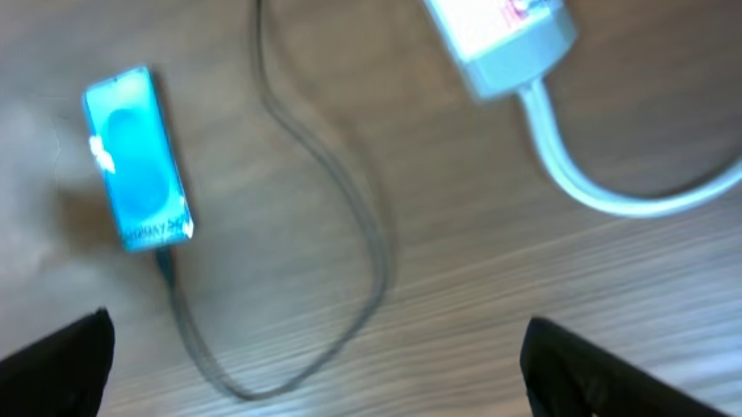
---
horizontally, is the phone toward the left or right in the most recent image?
left
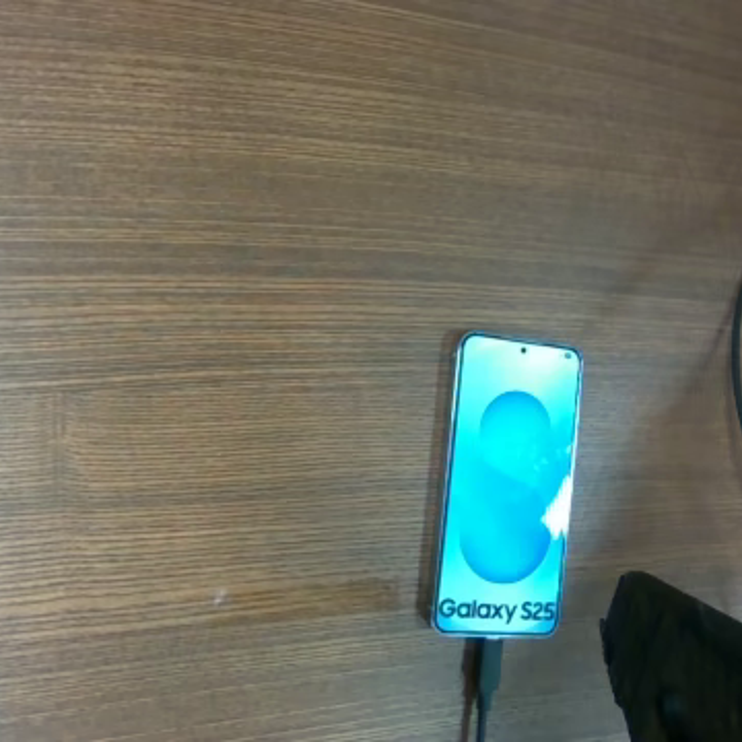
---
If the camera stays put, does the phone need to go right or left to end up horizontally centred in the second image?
left
